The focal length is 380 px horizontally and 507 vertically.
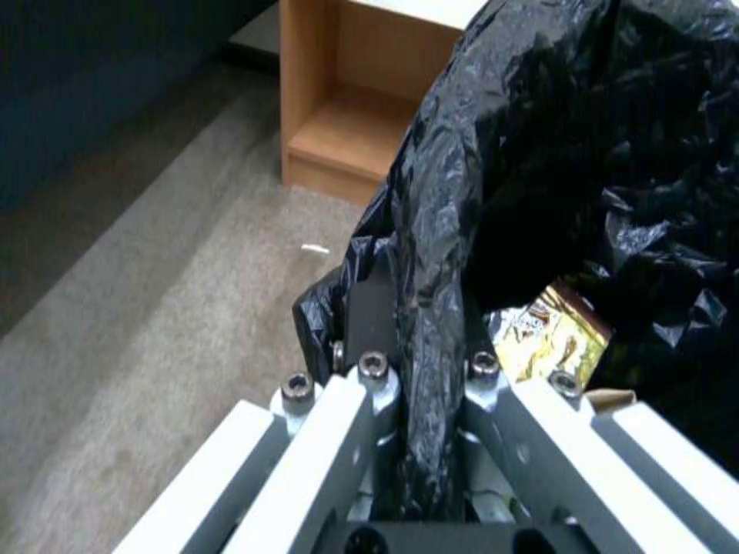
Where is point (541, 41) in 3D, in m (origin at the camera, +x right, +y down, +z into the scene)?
(0.058, -0.059, 0.125)

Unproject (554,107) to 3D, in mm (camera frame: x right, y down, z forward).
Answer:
(75, -51, 150)

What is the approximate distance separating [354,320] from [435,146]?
0.046 meters

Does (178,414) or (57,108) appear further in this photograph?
(178,414)

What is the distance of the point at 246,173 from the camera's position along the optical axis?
75.7 centimetres

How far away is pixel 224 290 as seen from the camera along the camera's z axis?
57.1 centimetres

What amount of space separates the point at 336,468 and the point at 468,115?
0.085 metres

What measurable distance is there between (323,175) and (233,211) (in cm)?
17.6

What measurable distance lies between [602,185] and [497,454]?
0.155 m

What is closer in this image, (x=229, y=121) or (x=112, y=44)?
(x=112, y=44)

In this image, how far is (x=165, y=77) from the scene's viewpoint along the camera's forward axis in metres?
0.512

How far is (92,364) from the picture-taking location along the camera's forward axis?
0.470m

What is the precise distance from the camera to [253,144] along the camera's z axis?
0.822 meters

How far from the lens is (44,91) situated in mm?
354

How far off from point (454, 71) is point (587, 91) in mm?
69

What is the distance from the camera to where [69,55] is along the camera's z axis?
366 millimetres

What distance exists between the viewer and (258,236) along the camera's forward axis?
65.2 centimetres

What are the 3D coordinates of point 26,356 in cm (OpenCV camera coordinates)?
(-42.7, 7.5, 46.2)

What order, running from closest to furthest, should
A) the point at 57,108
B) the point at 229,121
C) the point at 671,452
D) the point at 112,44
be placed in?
the point at 671,452
the point at 57,108
the point at 112,44
the point at 229,121

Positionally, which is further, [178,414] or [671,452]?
[178,414]

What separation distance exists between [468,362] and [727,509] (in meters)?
0.052

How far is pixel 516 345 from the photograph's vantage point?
0.238 meters

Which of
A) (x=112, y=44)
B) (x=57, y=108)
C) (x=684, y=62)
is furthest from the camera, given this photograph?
(x=112, y=44)
